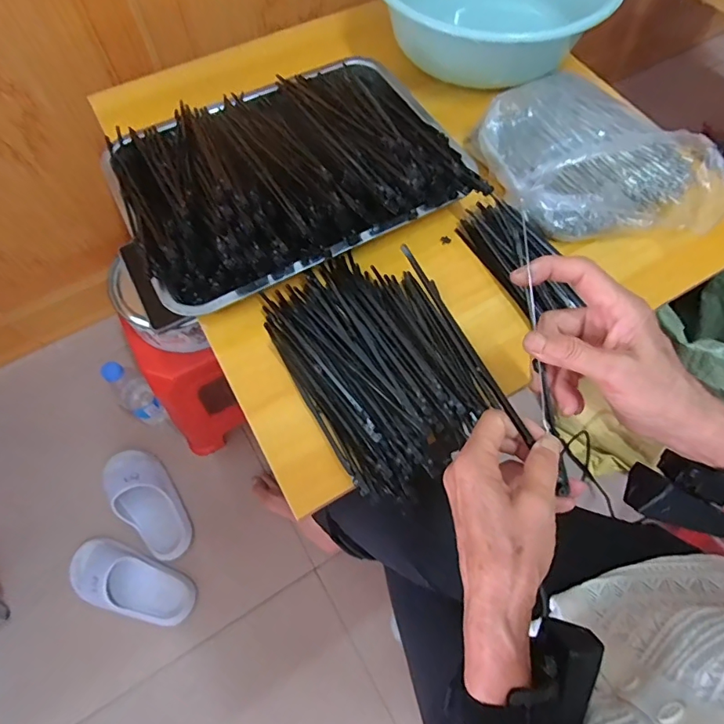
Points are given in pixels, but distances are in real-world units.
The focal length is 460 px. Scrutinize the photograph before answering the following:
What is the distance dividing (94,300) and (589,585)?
99.0 centimetres

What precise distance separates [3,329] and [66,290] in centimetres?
15.3

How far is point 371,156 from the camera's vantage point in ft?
1.443

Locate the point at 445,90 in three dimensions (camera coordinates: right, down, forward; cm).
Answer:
(10.7, -34.8, 58.9)

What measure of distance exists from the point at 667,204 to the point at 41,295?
1031 mm

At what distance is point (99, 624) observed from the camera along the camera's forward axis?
2.746 feet

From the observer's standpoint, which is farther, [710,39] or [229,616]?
[710,39]

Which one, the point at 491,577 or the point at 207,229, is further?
the point at 207,229

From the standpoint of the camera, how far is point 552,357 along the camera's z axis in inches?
11.36

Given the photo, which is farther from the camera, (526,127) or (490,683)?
(526,127)

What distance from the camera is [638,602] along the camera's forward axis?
360 mm

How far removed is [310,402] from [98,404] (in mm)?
818

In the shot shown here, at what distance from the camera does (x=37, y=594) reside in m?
0.847

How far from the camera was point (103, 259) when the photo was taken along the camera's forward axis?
891 millimetres

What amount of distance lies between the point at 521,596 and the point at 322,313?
0.928ft

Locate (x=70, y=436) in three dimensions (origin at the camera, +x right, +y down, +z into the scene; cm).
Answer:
(-62.7, 15.9, 98.9)

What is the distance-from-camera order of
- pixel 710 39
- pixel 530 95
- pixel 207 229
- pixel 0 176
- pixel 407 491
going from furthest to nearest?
pixel 710 39 > pixel 0 176 > pixel 530 95 > pixel 207 229 > pixel 407 491

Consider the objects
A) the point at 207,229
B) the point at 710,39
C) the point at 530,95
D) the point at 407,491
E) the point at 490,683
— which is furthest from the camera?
the point at 710,39

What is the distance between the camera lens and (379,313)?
0.436 metres

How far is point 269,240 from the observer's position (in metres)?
0.415

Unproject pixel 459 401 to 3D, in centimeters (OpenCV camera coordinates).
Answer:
(8.2, 3.3, 38.9)

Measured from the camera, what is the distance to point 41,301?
0.904 metres

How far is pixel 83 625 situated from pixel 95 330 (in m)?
0.586
